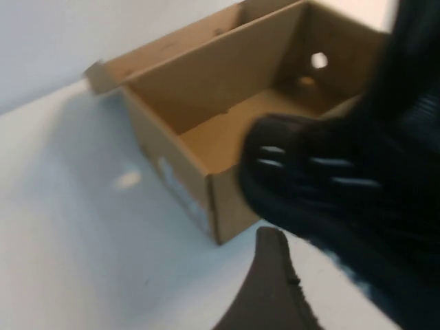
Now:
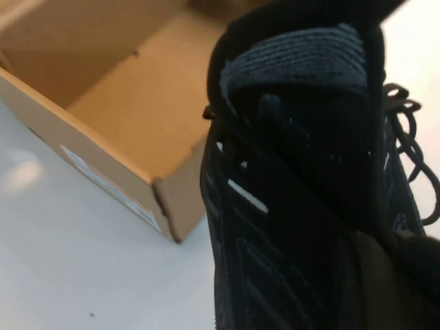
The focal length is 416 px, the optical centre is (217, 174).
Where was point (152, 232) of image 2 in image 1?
[204, 232]
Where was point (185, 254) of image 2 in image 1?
[223, 251]
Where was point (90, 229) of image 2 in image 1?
[161, 221]
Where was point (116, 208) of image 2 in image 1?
[183, 211]
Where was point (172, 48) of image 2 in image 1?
[252, 114]
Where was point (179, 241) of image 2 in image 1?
[220, 243]
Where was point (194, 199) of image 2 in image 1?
[237, 207]
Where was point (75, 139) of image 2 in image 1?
[168, 148]
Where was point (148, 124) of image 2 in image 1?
[221, 161]
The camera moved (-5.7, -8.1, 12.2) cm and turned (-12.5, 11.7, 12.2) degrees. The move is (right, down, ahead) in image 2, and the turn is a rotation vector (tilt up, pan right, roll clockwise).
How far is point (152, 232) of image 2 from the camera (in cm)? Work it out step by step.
In image 1: (204, 232)
Lens distortion: small
Without the rotation = (204, 232) rotated by (12.5, -11.7, -12.2) degrees = (121, 152)
Parallax in y = 152 − 232 = -80 px
Pixels from centre = 152 − 174 = -22 px
Depth = (focal length × move down − pixels from centre × move ahead) ÷ parallax = (416 × (-8.1) − (-22) × 12.2) ÷ (-80) = (-3369.6 − (-268.4)) ÷ (-80) = -3101.2 ÷ (-80) = 38.8 cm
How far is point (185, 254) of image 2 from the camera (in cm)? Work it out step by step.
In image 1: (223, 251)
Lens distortion: small
Without the rotation = (223, 251) rotated by (12.5, -11.7, -12.2) degrees = (145, 166)
Parallax in y = 166 − 254 = -88 px
Pixels from centre = 166 − 174 = -8 px
Depth = (focal length × move down − pixels from centre × move ahead) ÷ parallax = (416 × (-8.1) − (-8) × 12.2) ÷ (-88) = (-3369.6 − (-97.6)) ÷ (-88) = -3272 ÷ (-88) = 37.2 cm
